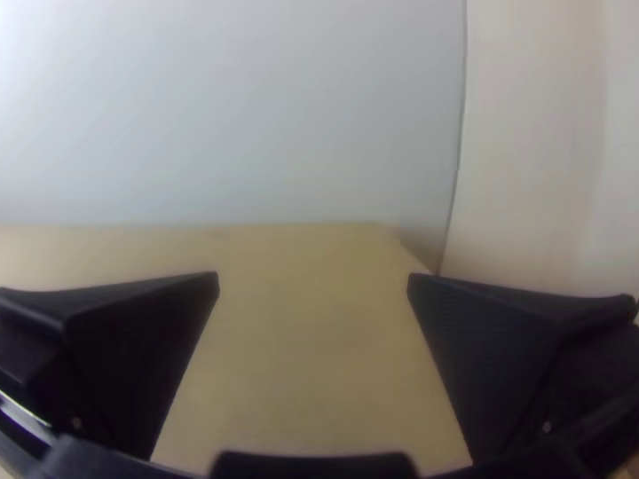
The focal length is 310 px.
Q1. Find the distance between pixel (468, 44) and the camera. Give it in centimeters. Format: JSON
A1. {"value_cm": 60.7}

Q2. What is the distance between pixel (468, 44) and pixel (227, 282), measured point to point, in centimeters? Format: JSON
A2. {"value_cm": 78.9}

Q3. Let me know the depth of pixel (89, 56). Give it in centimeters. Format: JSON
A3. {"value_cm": 42.1}

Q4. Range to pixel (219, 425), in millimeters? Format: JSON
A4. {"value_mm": 192}

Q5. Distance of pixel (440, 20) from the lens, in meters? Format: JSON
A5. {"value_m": 0.570}

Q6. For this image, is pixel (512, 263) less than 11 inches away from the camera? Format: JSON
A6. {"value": false}

